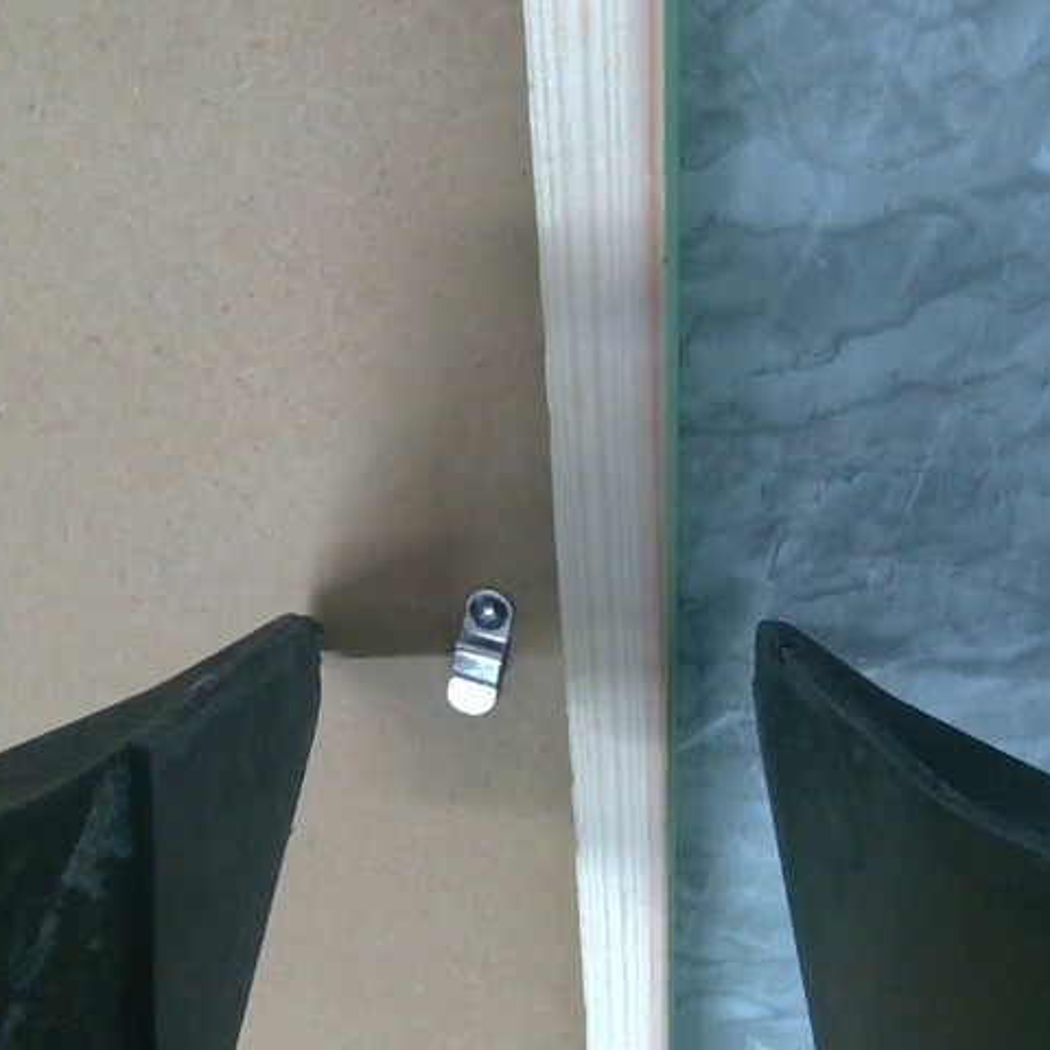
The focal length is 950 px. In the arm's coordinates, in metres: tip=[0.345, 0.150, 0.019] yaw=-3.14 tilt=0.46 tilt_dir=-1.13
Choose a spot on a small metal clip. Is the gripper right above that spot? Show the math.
Small metal clip: at (477, 661)
Going straight down, the gripper lands at: (540, 621)
Gap right in the image ~ -0.010 m
Gap up in the image ~ -0.008 m
Image right, in the arm's axes = (cos(yaw), sin(yaw)) = (cos(-3.14), sin(-3.14)) = (-1.000, -0.002)
Image up, in the arm's axes = (-sin(yaw), cos(yaw)) = (0.002, -1.000)
Move = gap right * image right + gap up * image up = -0.010 * (-1.000, -0.002) + (-0.008) * (0.002, -1.000) = (0.010, 0.008) m
New position = tip + move = (0.345, 0.150) + (0.010, 0.008) = (0.355, 0.158) m
Length of the move = sqrt(0.010**2 + 0.008**2) = 0.013 m
Lined up (within 0.02 m)? 0.013 < 0.02, so yes
